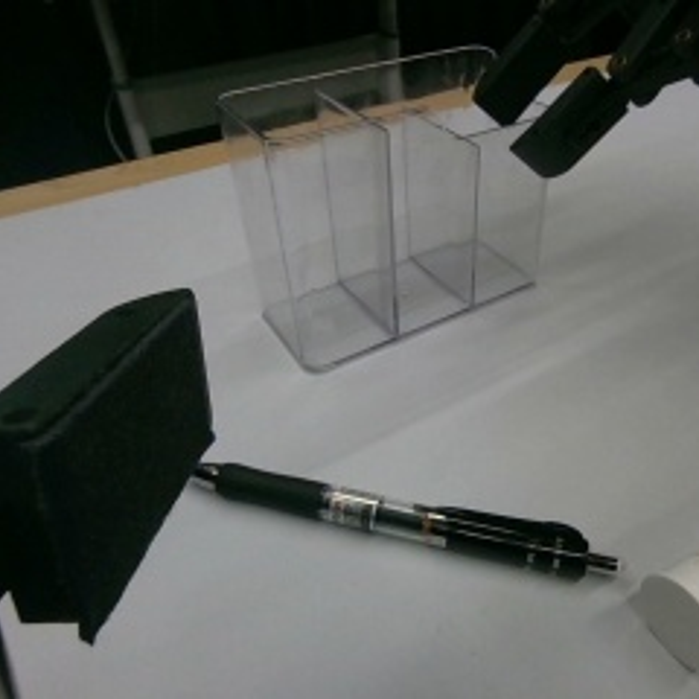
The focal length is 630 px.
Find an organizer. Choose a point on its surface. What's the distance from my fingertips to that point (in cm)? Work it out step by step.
Where the fingertips would meet: pixel (484, 361), depth ≈ 11.2 cm
Organizer: pixel (391, 196), depth ≈ 24.0 cm
Ahead = object depth - fingertip depth = 24.0 - 11.2 = 12.8 cm
Right of the fingertips ≈ -2.4 cm
Down from the fingertips ≈ -6.0 cm
Total distance = √(ahead² + right² + down²) = √(12.8² + (-2.4)² + (-6.0)²) = 14.3 cm
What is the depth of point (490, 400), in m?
0.259
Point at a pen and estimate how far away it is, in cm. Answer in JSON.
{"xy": [543, 546], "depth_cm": 19.6}
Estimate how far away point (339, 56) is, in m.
1.830
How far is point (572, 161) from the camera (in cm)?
24.1
